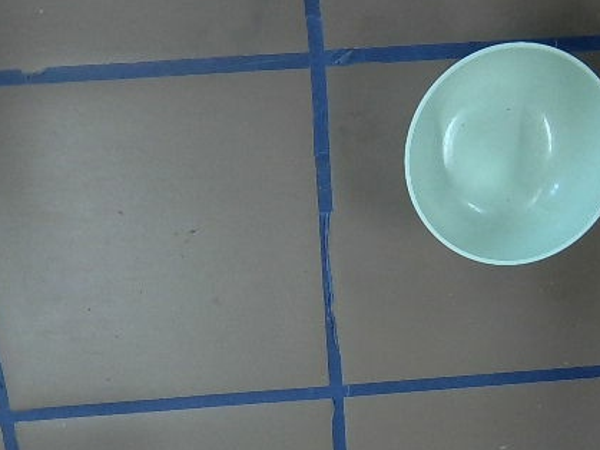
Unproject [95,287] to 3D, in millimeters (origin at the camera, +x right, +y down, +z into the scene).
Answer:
(-144, 44, 482)

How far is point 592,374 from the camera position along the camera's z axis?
487 millimetres

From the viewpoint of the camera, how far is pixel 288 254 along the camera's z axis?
0.473 meters

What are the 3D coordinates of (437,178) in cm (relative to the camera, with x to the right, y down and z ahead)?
(9.2, -3.1, 44.3)

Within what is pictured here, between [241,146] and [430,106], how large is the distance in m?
0.130

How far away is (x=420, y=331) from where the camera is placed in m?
0.483

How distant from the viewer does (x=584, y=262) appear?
0.469 m

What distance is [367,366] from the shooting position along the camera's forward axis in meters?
0.490

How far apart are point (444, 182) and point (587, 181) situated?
0.092 m

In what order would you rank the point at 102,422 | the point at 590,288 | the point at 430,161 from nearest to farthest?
the point at 430,161 → the point at 590,288 → the point at 102,422

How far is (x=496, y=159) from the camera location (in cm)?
45.0

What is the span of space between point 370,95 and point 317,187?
71 mm

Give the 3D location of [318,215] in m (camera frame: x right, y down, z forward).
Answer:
(0.013, -0.006, 0.467)

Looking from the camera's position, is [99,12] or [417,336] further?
[417,336]

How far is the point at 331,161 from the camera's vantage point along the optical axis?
1.504ft

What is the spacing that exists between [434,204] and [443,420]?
178 millimetres

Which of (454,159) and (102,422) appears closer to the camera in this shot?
(454,159)

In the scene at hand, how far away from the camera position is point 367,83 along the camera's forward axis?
0.447 metres

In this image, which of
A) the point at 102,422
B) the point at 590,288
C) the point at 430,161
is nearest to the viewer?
the point at 430,161

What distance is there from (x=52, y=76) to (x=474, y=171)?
0.938 feet

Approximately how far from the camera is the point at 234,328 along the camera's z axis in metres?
0.486

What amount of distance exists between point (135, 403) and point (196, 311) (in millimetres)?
87

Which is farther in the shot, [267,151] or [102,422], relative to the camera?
[102,422]
